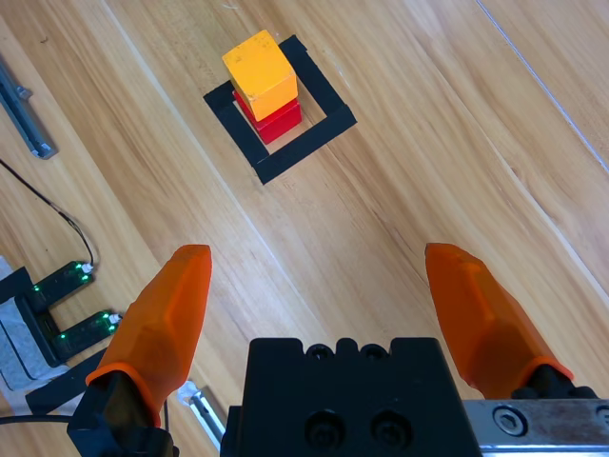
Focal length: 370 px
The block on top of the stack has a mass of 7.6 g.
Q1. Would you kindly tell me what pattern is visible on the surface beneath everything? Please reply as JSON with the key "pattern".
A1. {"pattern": "wood grain"}

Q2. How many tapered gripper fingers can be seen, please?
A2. Two fingers

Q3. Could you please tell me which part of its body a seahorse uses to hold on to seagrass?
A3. A seahorse holds on to seagrass with its tail.

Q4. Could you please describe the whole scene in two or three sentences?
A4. A gripper with orange fingers is seen from above, reaching over a light wooden surface. Ahead of it, a yellow-orange block sits on top of red material inside a black outline that looks like tape. Dark devices with small green lights and some cables are at the left edge.

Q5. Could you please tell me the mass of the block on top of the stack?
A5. The block on top of the stack has a mass of 7.6 g.

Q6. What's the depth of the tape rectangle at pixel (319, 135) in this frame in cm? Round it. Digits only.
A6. 34

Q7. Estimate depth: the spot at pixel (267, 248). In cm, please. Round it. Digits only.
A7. 33

